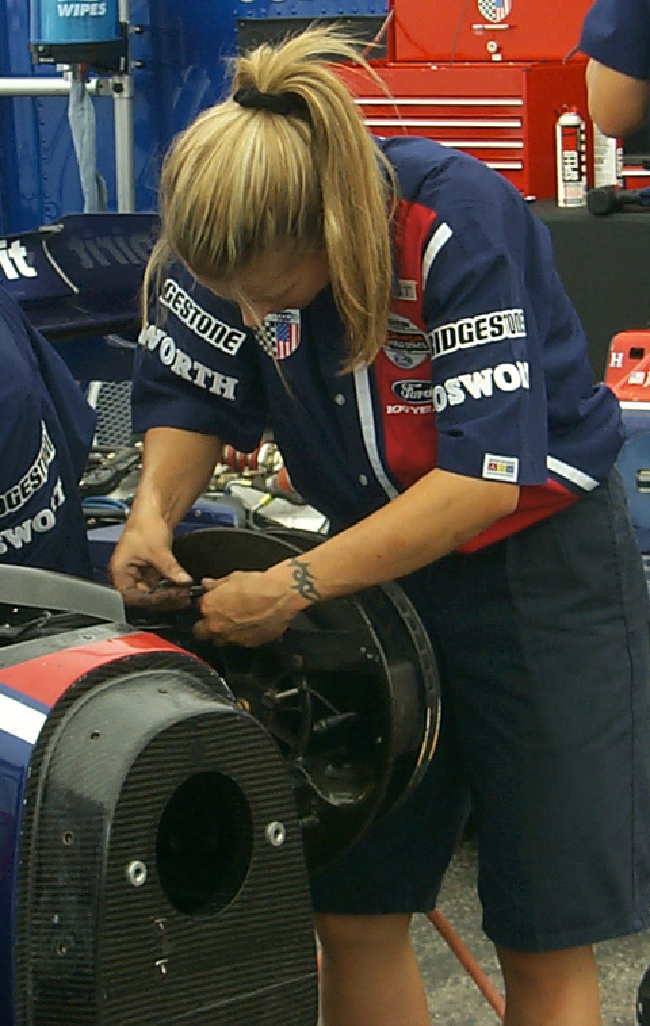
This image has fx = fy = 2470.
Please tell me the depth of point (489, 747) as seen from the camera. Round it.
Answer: 2.4 meters
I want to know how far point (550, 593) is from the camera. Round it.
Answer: 2.4 meters
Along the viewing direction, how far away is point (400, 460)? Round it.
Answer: 2.4 meters
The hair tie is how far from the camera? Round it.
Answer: 2.2 meters
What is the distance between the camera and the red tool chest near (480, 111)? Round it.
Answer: 4.5 meters
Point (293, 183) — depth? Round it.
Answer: 2.1 meters
